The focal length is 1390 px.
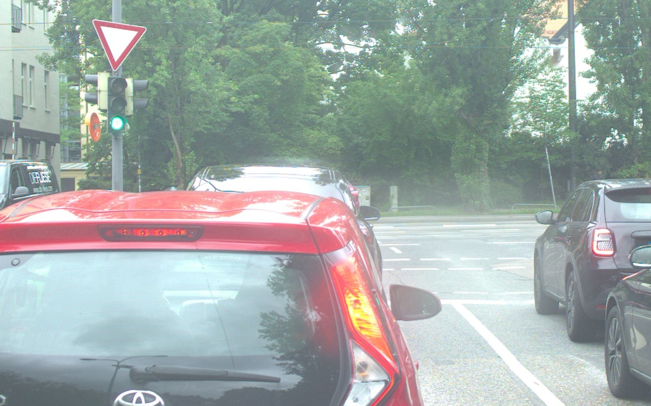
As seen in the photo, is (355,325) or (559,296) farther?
(559,296)

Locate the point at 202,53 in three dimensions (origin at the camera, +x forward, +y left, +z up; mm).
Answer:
(50643, 4496, 5439)

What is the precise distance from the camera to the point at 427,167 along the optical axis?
59.3 metres

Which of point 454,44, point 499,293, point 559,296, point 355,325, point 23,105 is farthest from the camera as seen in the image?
point 23,105

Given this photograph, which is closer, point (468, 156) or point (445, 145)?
point (468, 156)

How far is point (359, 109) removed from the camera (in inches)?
2721

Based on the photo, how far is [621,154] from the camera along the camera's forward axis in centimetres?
5927

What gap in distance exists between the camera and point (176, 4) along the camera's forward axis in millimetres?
50046

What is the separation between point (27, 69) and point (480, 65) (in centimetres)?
2831

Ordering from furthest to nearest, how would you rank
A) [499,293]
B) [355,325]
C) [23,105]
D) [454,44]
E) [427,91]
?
[23,105] → [427,91] → [454,44] → [499,293] → [355,325]

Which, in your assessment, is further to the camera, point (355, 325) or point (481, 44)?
point (481, 44)

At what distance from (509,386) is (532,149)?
4969cm

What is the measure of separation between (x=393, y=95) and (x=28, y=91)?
72.6 ft

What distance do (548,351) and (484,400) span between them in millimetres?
2936

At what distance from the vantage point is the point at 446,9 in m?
49.5

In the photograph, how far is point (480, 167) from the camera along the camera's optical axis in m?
52.9

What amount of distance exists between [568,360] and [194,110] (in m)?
42.1

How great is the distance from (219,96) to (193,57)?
174cm

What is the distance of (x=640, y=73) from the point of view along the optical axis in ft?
196

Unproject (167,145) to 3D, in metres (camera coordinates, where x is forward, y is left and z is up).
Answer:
(59.33, 6.76, 2.46)

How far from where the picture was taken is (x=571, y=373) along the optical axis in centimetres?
1098

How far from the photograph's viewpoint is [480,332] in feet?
44.9

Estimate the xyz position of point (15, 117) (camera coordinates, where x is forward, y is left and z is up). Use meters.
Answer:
(65.28, 14.54, 3.99)
